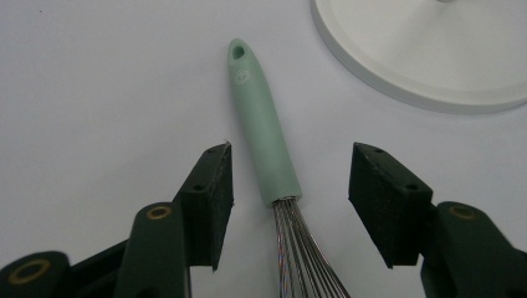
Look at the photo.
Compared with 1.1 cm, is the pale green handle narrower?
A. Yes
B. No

B.

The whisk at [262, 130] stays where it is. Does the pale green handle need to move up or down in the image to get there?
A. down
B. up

B.

